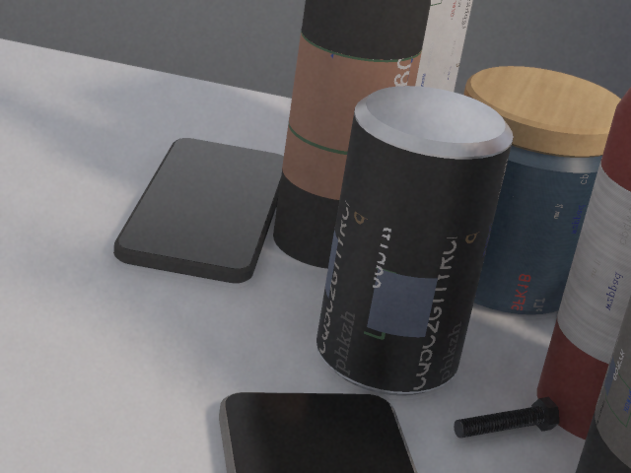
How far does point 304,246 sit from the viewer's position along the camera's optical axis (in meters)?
0.598

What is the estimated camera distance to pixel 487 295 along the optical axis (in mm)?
579

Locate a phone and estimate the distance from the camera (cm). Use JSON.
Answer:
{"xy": [204, 212], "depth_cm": 61.8}

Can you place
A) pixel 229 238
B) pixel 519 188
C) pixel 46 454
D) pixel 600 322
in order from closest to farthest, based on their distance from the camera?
pixel 46 454 → pixel 600 322 → pixel 519 188 → pixel 229 238

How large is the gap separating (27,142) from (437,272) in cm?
30.7

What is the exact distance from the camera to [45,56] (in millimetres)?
804

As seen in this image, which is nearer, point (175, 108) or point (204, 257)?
point (204, 257)

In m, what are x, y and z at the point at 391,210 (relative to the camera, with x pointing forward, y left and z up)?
(0.467, -0.031, 0.010)

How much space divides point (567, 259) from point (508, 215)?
0.129 feet

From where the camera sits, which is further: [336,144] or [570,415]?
[336,144]

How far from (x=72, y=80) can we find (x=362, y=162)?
361 mm

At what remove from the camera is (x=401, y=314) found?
0.486 meters

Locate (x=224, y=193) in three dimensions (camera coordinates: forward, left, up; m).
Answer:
(0.641, 0.050, 0.024)

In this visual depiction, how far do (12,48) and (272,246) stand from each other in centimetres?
30.3

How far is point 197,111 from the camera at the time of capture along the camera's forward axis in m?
0.756

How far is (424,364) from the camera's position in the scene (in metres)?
0.500

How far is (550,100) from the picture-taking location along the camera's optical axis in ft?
1.861

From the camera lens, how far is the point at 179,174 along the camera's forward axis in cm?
65.3
